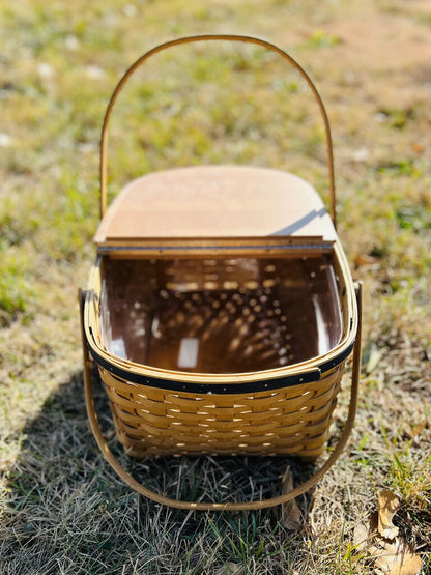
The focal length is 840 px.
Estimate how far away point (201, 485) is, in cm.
92.0
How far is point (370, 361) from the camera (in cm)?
105.8
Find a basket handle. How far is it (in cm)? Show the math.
Location: (221, 506)
Edge pixels: (98, 443), (351, 429)
Span in pixels = sqrt((351 - 98)^2 + (443 - 429)^2) = 253 px
Real span: about 25.7 cm
Distance from the camera = focal length * real span / span in pixels = 840 * 25.7 / 253 = 85.3 cm
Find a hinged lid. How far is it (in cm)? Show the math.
Location: (214, 207)
Edge pixels: (107, 211), (322, 203)
Span in pixels = sqrt((322 - 107)^2 + (211 - 203)^2) = 215 px
Real span: about 25.6 cm
Distance from the camera = focal length * real span / span in pixels = 840 * 25.6 / 215 = 100.0 cm
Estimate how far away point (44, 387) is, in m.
1.04
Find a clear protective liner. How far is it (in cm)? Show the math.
Location: (221, 312)
Edge pixels: (101, 314), (339, 310)
Span in pixels = sqrt((339 - 101)^2 + (314 - 310)^2) = 238 px
Real span: about 31.1 cm
Distance from the camera = focal length * real span / span in pixels = 840 * 31.1 / 238 = 109.8 cm
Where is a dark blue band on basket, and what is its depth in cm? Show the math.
Location: (219, 385)
Edge pixels: (98, 365), (347, 356)
Span in pixels = sqrt((347 - 98)^2 + (365 - 356)^2) = 249 px
Real span: about 23.2 cm
Distance from the camera = focal length * real span / span in pixels = 840 * 23.2 / 249 = 78.3 cm
